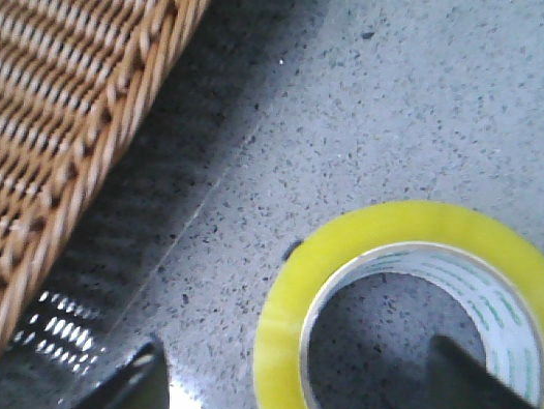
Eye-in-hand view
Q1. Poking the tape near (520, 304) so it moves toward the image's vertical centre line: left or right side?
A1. right

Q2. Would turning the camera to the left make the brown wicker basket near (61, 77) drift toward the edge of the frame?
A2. no

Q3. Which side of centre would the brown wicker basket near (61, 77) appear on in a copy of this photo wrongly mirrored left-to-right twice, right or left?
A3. left

